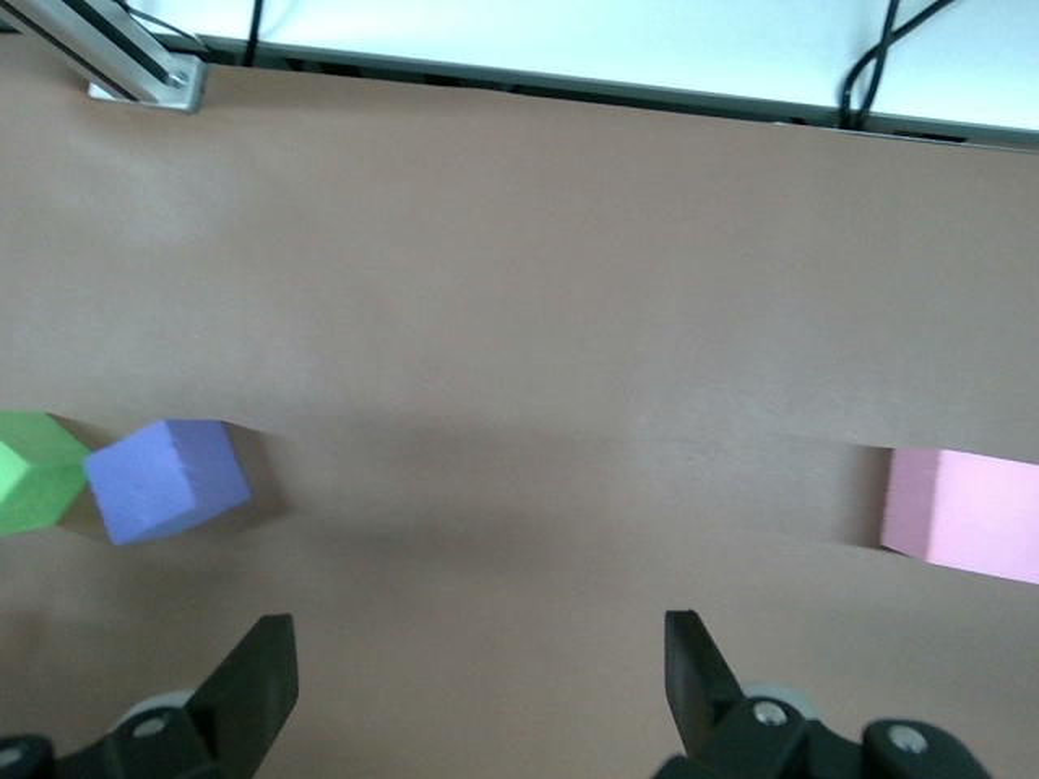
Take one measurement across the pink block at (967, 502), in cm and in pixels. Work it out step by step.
Actual size ≈ 5.9 cm
Edge pixels: (957, 567), (976, 455)
Size in the image = √((976 - 957)² + (567 - 455)²) = 114 px
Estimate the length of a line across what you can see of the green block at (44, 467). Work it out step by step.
Actual size ≈ 7.8 cm
Edge pixels: (44, 414), (44, 526)
Size in the image = 526 - 414 = 112 px
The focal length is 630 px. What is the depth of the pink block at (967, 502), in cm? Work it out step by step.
Distance = focal length · actual size / size in the image = 630 · 5.9 / 114 = 32.6 cm
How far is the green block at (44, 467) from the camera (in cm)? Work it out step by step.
Distance = focal length · actual size / size in the image = 630 · 7.8 / 112 = 43.9 cm
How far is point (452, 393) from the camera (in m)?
0.42
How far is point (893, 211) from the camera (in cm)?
39.5
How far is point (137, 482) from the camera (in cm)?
37.5
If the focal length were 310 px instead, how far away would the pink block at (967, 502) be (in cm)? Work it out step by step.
Distance = focal length · actual size / size in the image = 310 · 5.9 / 114 = 16.0 cm
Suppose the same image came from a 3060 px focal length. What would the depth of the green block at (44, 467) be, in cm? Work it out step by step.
Distance = focal length · actual size / size in the image = 3060 · 7.8 / 112 = 213.1 cm
